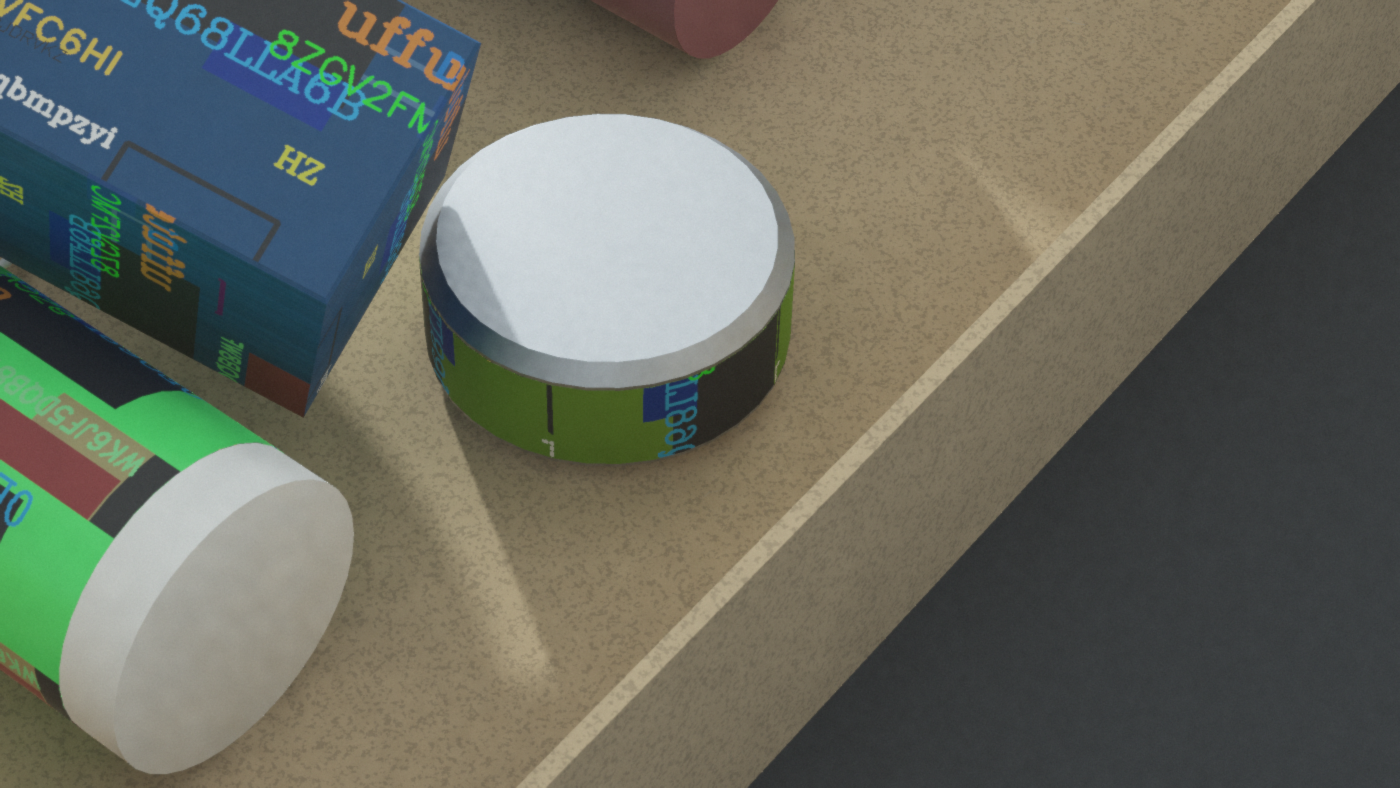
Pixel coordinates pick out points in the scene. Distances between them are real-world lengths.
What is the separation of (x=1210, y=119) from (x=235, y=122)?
0.212m

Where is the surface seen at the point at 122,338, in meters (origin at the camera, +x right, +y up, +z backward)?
(-0.135, 0.013, -0.705)

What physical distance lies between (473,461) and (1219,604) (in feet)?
0.555

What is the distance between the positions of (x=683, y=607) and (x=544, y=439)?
5.0cm

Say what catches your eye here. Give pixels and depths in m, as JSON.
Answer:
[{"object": "can", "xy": [607, 289], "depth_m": 0.670}]

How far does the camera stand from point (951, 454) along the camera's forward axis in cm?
63.2

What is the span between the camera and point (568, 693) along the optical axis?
642 mm

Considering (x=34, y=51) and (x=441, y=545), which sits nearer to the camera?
(x=34, y=51)

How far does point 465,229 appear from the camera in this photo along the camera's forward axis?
68.1 centimetres

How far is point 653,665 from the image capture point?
55.9 centimetres

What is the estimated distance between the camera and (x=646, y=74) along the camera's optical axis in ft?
2.512

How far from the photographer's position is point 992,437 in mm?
648

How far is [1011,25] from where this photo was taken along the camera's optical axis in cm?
78.0

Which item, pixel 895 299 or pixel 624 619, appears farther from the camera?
pixel 895 299

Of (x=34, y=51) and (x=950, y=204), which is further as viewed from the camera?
(x=950, y=204)

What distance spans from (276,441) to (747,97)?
157 mm

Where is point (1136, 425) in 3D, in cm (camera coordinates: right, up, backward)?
(10.1, -0.7, -69.7)

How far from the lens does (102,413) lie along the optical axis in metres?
0.601
